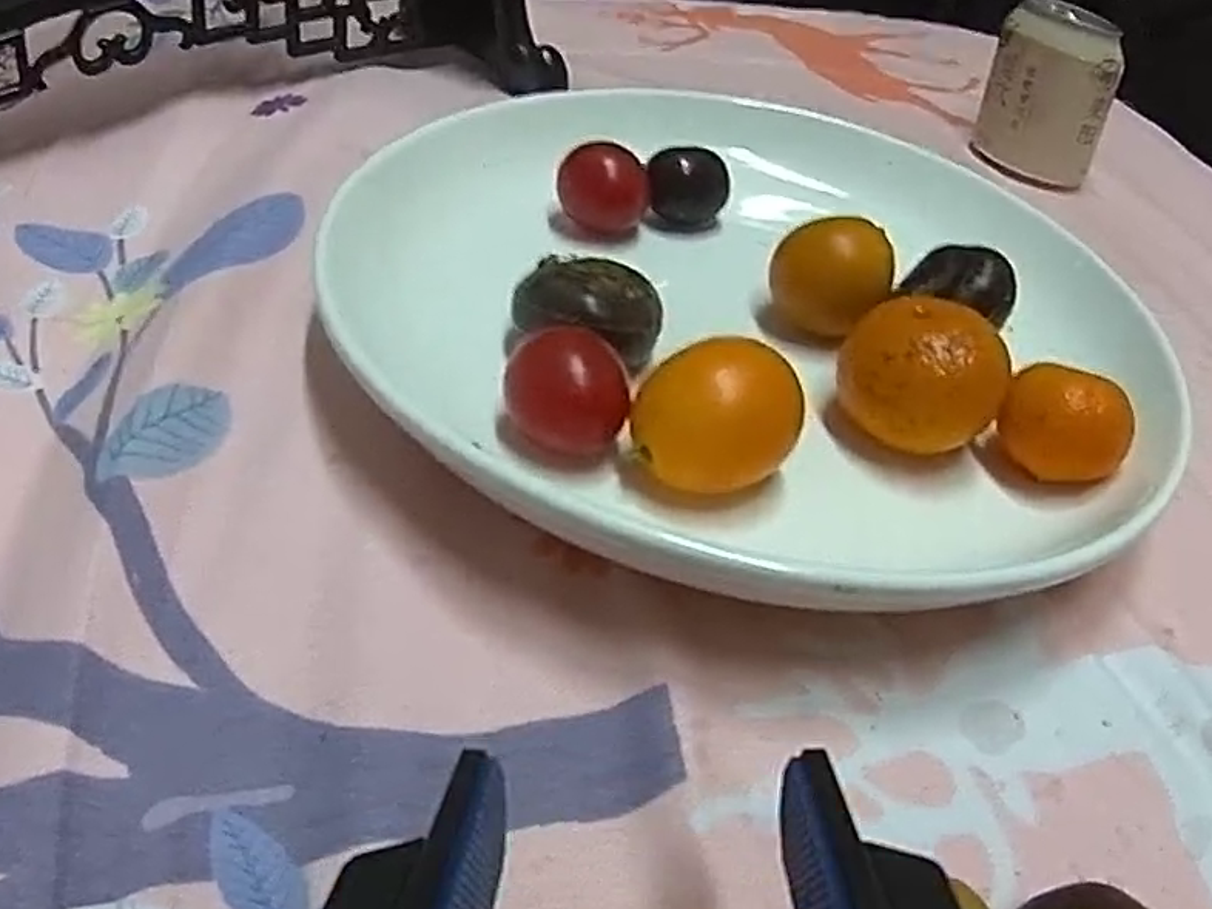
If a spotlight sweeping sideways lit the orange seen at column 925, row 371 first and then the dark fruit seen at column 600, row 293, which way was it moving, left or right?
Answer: left
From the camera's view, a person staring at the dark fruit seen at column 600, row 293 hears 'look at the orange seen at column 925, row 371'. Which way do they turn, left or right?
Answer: right
